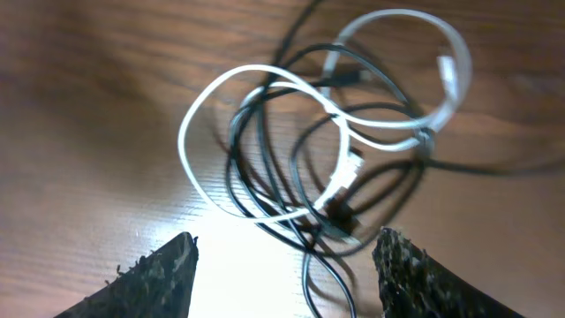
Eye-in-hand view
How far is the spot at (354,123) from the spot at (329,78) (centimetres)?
3.9
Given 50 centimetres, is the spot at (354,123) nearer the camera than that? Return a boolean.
True
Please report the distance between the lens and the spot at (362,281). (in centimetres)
24.3
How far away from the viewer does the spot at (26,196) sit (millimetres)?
233
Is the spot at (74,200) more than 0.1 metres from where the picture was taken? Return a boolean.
True
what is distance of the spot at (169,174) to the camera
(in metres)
0.228
